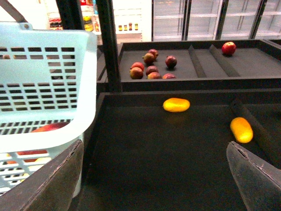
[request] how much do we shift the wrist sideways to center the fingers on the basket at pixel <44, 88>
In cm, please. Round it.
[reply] 23 cm left
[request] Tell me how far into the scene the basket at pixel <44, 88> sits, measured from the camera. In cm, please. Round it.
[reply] approx. 39 cm
